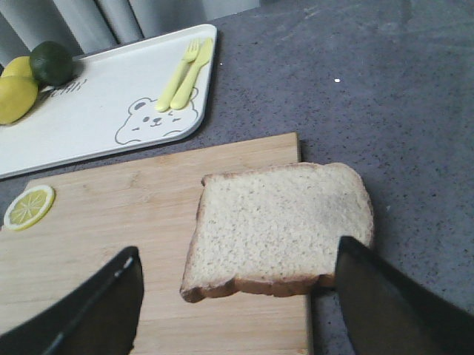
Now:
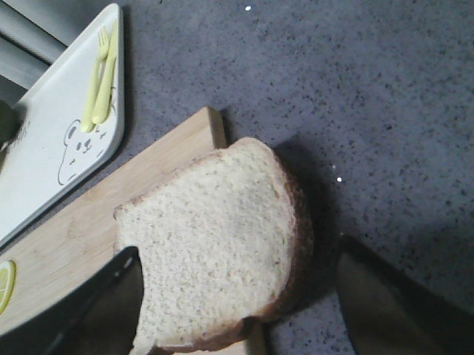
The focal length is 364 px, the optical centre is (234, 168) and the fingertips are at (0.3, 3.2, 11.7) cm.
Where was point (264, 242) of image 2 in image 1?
[345, 232]
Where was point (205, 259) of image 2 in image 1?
[291, 231]
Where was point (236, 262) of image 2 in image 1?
[319, 239]
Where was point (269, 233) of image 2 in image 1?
[350, 227]
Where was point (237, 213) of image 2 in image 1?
[324, 208]
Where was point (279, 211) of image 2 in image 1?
[360, 216]
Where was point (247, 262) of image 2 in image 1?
[329, 241]
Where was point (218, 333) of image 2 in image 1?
[297, 280]
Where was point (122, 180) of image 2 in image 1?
[201, 158]
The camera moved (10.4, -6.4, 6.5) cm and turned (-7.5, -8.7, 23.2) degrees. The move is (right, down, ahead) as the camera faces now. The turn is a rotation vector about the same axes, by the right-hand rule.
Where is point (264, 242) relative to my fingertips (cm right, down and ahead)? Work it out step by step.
Same point in image 1: (345, 232)
Lens distortion: small
Without the rotation = (345, 232) rotated by (7.5, 8.7, -23.2) degrees = (414, 124)
Parallax in x = 414 - 264 = 150 px
Pixels from centre = 414 - 234 = 180 px
Depth = (focal length * move right - pixels from centre * move ahead) / parallax = (364 * 10.4 - 180 * 6.5) / 150 = (3785.6 - 1170) / 150 = 2615.6 / 150 = 17.4 cm
Right of the camera = (x - centre x) * depth / focal length = (264 - 234) * 17.4 / 364 = 1.4 cm
Down from the camera = (y - centre y) * depth / focal length = (242 - 168) * 17.4 / 364 = 3.5 cm
From the fingertips = (right, down, depth) - fingertips = (1.4, 3.5, 17.4) - (0.3, 3.2, 11.7) = (1.1, 0.3, 5.7) cm
Between the fingers? no
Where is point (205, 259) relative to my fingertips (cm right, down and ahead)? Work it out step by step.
Same point in image 1: (291, 231)
Lens distortion: small
Without the rotation = (291, 231) rotated by (7.5, 8.7, -23.2) degrees = (359, 146)
Parallax in x = 359 - 205 = 154 px
Pixels from centre = 359 - 234 = 125 px
Depth = (focal length * move right - pixels from centre * move ahead) / parallax = (364 * 10.4 - 125 * 6.5) / 154 = (3785.6 - 812.5) / 154 = 2973.1 / 154 = 19.3 cm
Right of the camera = (x - centre x) * depth / focal length = (205 - 234) * 19.3 / 364 = -1.5 cm
Down from the camera = (y - centre y) * depth / focal length = (259 - 168) * 19.3 / 364 = 4.8 cm
From the fingertips = (right, down, depth) - fingertips = (-1.5, 4.8, 19.3) - (0.3, 3.2, 11.7) = (-1.8, 1.6, 7.6) cm
Between the fingers? no
